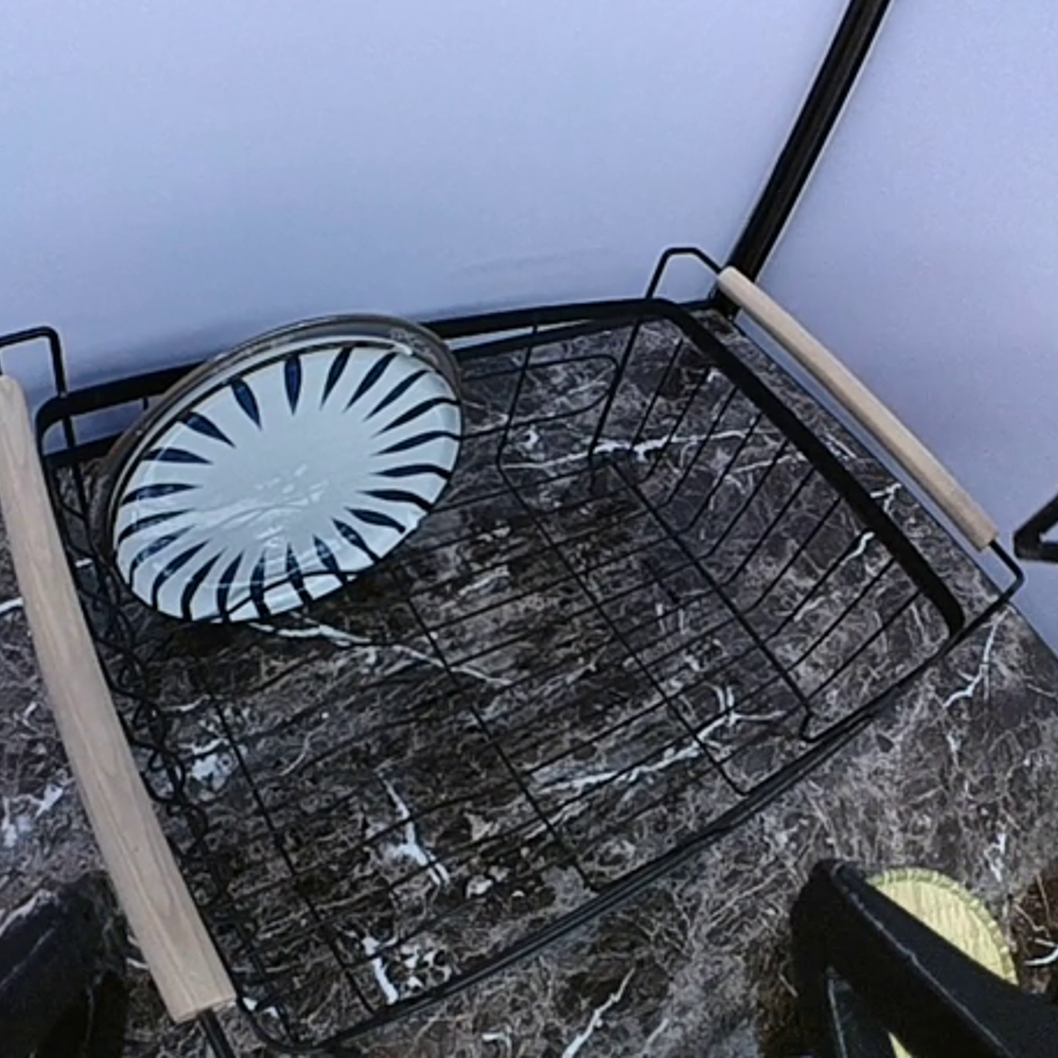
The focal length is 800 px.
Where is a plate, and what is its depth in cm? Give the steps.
Pixel: (290, 461)
Opposite edges: (111, 557), (457, 384)
Size in the image = √((457 - 111)² + (557 - 384)²) = 387 px
Physical size ≈ 20.0 cm
Distance = focal length · physical size / size in the image = 800 · 20.0 / 387 = 41.3 cm
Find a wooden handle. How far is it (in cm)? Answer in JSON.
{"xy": [193, 982], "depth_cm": 16.5}
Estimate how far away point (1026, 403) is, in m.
0.654
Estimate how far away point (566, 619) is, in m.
0.524
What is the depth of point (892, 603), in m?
0.610
